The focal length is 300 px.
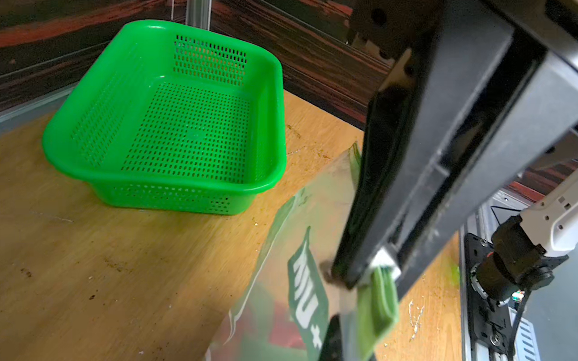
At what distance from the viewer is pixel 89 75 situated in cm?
43.2

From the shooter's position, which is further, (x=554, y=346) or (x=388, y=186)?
(x=554, y=346)

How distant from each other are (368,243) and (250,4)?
0.718m

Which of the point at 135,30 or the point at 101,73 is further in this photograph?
the point at 135,30

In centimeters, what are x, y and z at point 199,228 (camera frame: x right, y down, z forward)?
(-11.7, 6.0, 44.7)

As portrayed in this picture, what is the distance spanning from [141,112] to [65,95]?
0.359 feet

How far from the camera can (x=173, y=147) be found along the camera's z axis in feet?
1.709

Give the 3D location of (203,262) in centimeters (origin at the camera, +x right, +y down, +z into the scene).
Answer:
(-10.4, 9.7, 41.8)

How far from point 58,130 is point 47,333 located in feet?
0.631

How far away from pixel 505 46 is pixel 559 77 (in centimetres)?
1.7

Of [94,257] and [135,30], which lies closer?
[94,257]

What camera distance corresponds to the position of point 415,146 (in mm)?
79

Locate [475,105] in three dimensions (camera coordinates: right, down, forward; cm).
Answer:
(6.0, -2.2, 8.6)

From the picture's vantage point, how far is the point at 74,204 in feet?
1.420

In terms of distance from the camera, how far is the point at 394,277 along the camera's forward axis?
84 millimetres

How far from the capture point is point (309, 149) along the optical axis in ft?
1.989

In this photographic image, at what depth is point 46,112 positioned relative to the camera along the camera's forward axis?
1.683 feet

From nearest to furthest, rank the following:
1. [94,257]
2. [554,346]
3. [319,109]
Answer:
[94,257]
[554,346]
[319,109]

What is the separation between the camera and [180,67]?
0.621 metres

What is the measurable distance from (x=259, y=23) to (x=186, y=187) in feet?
1.570

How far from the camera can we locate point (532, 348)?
0.430m

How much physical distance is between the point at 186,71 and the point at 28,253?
1.229ft

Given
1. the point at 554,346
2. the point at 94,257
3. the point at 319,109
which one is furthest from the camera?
the point at 319,109
